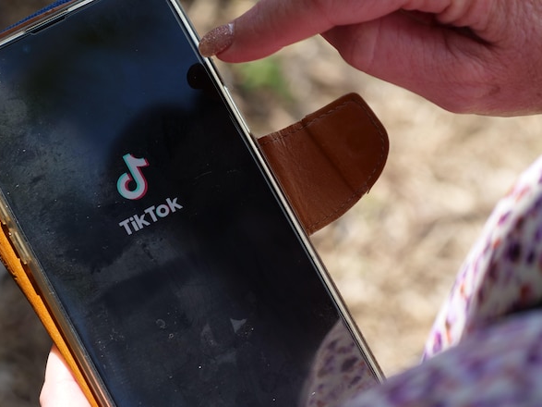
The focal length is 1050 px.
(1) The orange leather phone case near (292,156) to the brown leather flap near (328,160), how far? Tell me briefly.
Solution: About 1.2 centimeters.
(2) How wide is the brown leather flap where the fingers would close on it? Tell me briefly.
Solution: 3.8 centimeters
